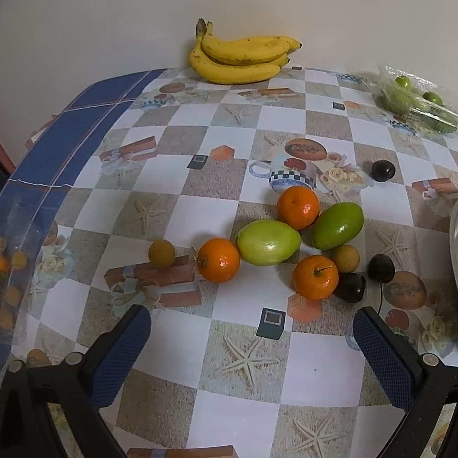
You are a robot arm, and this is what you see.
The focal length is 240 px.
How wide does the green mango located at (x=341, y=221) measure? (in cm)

About 3.3 centimeters across.

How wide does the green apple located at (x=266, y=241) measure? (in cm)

About 3.7 centimeters across.

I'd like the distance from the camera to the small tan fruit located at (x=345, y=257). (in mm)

Maybe 196 millimeters.

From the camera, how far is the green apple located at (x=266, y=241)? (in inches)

7.6 inches or so.

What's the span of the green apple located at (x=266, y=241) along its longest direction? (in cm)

It's 5.4 centimeters long.

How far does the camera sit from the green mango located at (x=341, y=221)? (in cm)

Somewhere near 20.1 centimeters.

